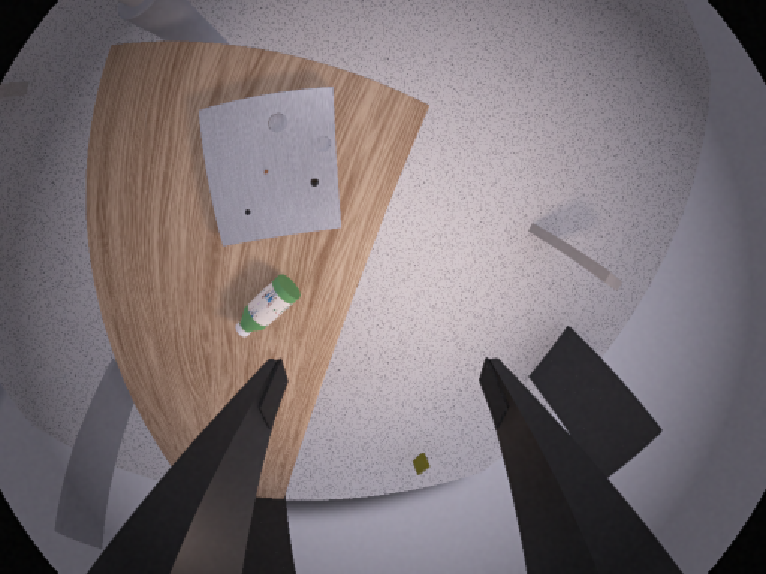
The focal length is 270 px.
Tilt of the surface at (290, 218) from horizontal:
0 degrees
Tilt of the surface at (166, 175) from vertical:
90 degrees
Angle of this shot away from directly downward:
35 degrees
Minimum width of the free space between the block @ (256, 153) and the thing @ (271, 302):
7.0 cm
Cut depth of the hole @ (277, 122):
0.9 cm
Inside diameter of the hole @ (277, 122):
2.7 cm
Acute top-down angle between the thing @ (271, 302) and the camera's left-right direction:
36 degrees
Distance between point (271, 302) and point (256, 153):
23.3 cm
